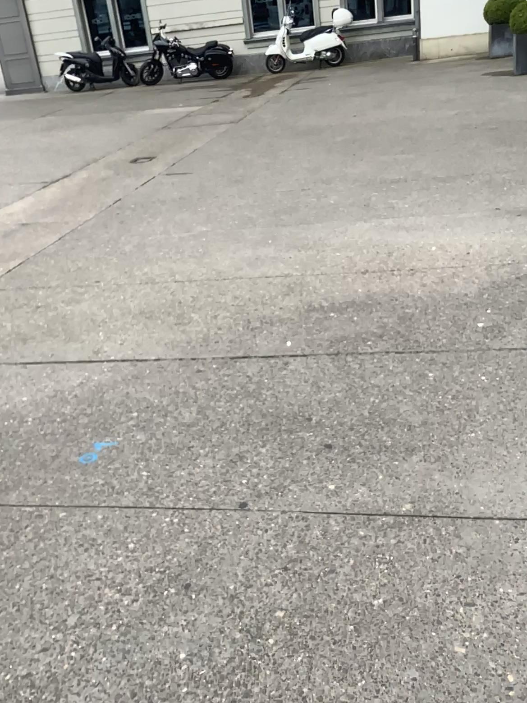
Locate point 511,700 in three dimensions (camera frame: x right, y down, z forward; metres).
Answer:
(0.57, 0.80, 1.65)

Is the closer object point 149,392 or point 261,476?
point 261,476

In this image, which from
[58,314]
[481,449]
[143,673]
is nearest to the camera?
[143,673]

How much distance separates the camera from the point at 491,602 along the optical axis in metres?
1.91

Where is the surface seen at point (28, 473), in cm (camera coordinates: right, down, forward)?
(-91, 47, 285)

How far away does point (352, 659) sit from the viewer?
181 centimetres

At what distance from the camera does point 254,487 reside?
2.53m

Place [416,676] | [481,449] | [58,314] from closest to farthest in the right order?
[416,676] < [481,449] < [58,314]

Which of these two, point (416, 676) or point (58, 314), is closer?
point (416, 676)

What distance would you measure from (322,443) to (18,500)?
3.74 ft

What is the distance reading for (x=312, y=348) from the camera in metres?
3.47

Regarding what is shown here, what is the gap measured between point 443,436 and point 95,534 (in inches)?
50.1

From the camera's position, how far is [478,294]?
380 centimetres

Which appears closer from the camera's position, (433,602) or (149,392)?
(433,602)

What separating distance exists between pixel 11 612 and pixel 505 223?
396cm

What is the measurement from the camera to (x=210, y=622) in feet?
6.57

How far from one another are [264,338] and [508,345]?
1172 millimetres

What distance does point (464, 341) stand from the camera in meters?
3.30

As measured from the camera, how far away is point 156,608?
6.83 feet

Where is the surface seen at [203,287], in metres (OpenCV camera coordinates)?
(-0.37, -0.39, 4.48)

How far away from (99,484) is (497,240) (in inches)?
121

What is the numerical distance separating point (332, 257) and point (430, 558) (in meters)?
2.87

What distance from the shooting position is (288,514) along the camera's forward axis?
2373 millimetres
